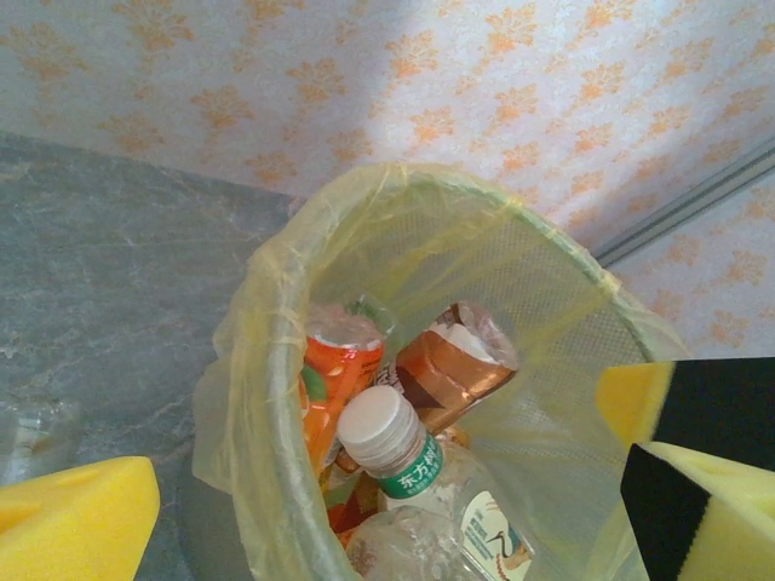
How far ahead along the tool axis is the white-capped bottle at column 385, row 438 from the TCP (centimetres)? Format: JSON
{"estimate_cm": 10.9}
